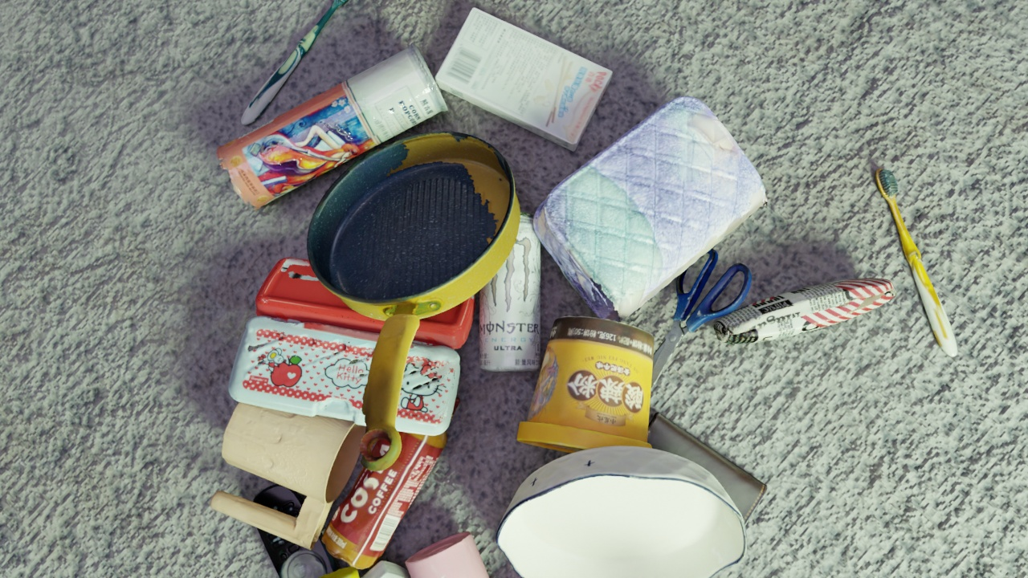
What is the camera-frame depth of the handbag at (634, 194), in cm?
67.9
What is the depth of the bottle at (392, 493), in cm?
68.4
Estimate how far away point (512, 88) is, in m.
0.72
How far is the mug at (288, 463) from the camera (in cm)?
67.5
